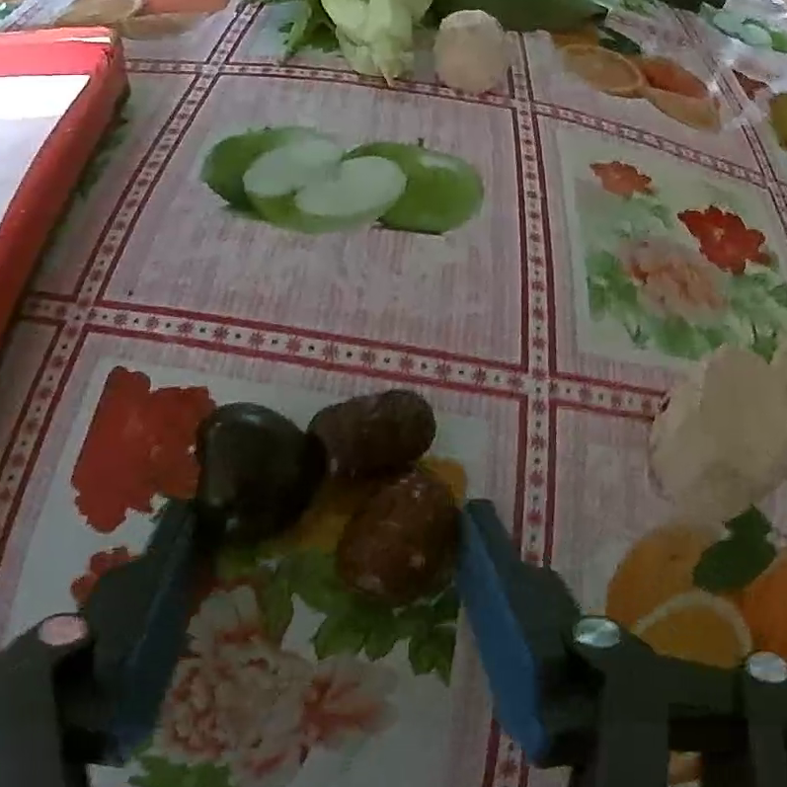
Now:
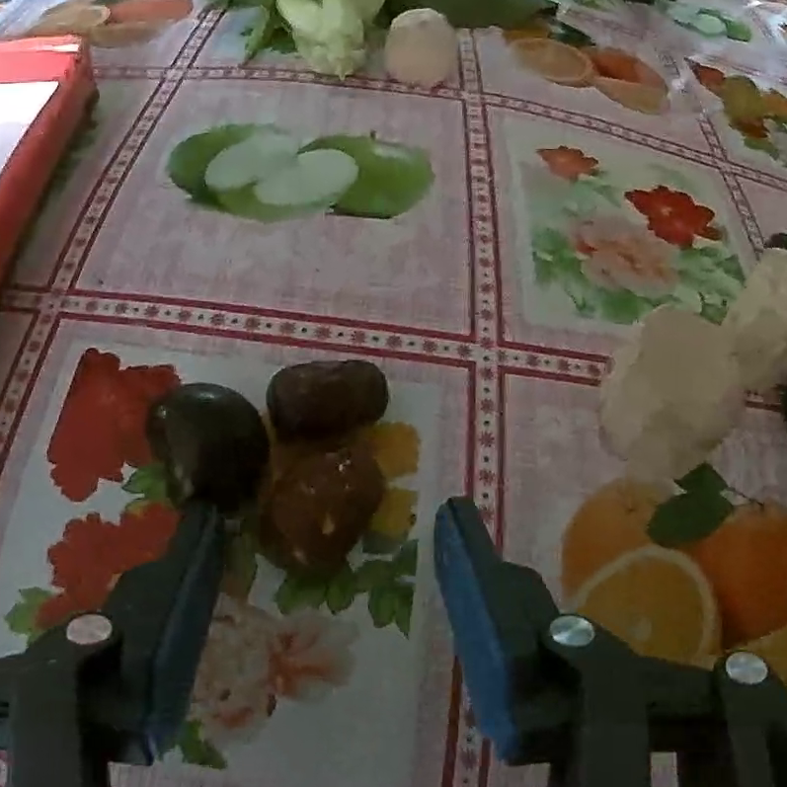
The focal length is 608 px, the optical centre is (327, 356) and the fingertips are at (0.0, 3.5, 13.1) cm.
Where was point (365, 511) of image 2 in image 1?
[412, 557]
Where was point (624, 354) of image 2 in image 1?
[681, 394]
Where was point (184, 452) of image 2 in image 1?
[220, 480]
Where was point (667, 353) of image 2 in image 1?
[727, 395]
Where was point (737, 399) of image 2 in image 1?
out of view
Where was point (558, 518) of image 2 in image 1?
[605, 564]
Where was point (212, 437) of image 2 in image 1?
[251, 464]
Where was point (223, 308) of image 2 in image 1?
[262, 327]
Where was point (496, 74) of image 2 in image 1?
[546, 81]
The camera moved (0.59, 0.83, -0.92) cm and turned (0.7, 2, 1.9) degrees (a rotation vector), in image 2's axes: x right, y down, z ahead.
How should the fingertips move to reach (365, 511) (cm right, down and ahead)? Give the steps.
In image 1: (412, 557)
Lens distortion: too large to triangulate
Depth ≈ 12.1 cm
Right of the camera = (x - centre x) * depth / focal length = (365 - 327) * 12.1 / 608 = 0.8 cm
Down from the camera = (y - centre y) * depth / focal length = (511 - 356) * 12.1 / 608 = 3.1 cm
From the fingertips = (right, down, depth) - fingertips = (0.8, 3.1, 12.1) - (0.0, 3.5, 13.1) = (0.8, -0.4, -1.0) cm
Would the fingertips close on that exact spot? yes
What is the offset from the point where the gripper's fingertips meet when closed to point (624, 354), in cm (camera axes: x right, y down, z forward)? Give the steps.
In image 1: (681, 394)
Lens distortion: too large to triangulate
Depth ≈ 13.3 cm
Right of the camera ≈ 7.1 cm
Down from the camera ≈ 0.0 cm
From the fingertips = (right, down, depth) - fingertips = (7.1, 0.0, 13.3) - (0.0, 3.5, 13.1) = (7.1, -3.5, 0.2) cm
Would the fingertips close on that exact spot? no
